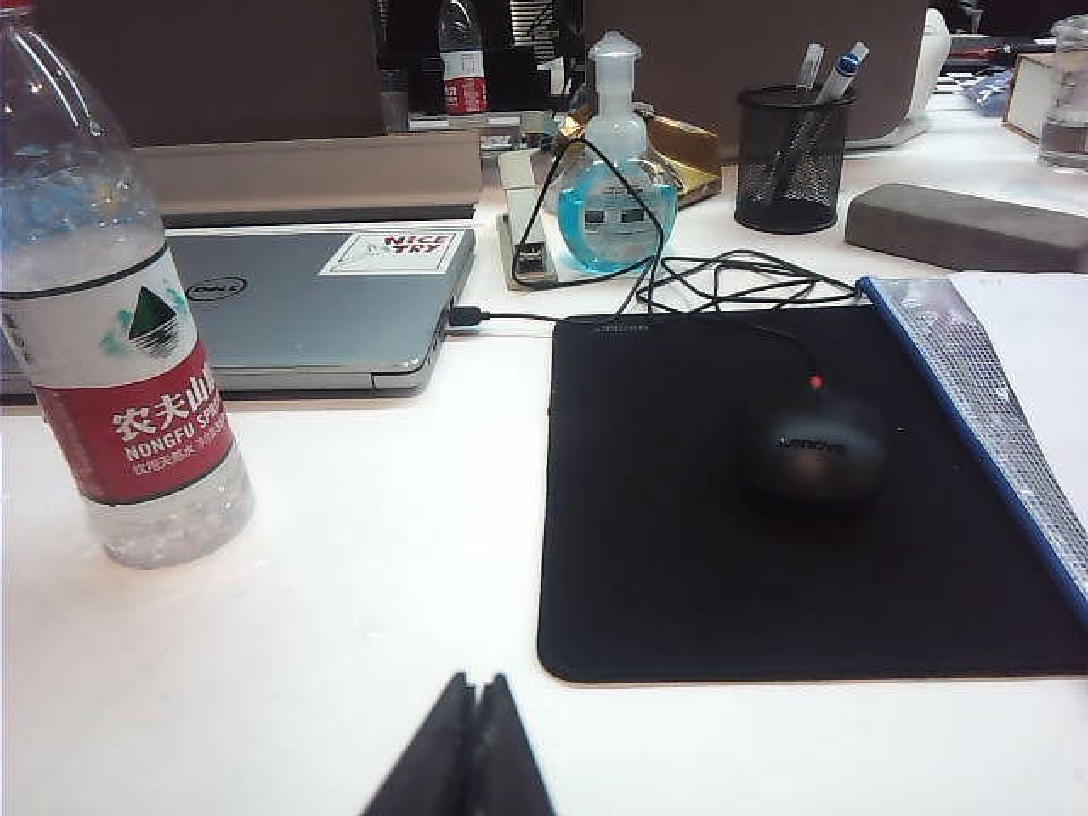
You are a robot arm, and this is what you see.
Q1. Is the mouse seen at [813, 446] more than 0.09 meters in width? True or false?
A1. false

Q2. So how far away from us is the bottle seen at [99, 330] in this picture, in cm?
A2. It's 27.2 centimeters away.

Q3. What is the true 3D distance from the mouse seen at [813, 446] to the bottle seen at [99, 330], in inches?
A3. The distance is about 10.8 inches.

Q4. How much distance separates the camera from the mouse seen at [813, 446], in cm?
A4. The camera is 32.2 centimeters from the mouse seen at [813, 446].

